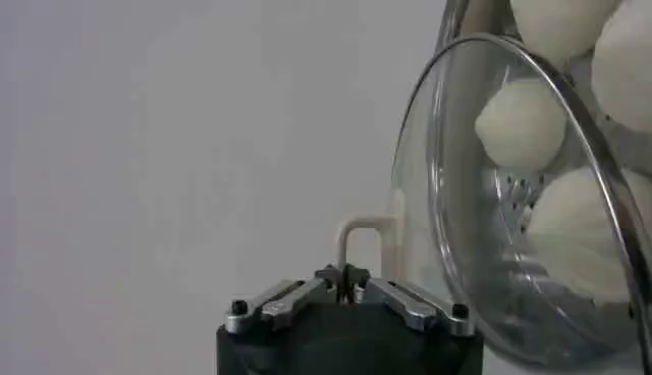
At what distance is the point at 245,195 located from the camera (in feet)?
1.653

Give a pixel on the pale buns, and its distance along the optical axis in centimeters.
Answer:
(522, 124), 24.9 centimeters

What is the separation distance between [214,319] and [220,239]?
11.4 cm

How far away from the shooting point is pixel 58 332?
478mm

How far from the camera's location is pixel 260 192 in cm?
50.5

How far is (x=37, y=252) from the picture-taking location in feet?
1.606

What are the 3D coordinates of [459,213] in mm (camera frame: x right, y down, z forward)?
(129, 24, 317)

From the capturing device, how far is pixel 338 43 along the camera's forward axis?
533 mm

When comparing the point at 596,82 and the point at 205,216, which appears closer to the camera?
the point at 596,82

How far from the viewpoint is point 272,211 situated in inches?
19.76

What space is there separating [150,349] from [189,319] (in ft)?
0.225

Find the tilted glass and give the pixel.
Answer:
(508, 193)

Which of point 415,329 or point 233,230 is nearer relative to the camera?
point 415,329

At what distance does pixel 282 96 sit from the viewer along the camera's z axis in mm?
521

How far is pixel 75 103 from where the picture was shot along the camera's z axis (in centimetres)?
51.3

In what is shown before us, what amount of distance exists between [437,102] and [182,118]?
378 mm

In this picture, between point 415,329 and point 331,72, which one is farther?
point 331,72

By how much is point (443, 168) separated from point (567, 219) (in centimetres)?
15.3

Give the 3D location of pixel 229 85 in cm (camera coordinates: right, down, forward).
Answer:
(-14.6, -15.9, 52.1)
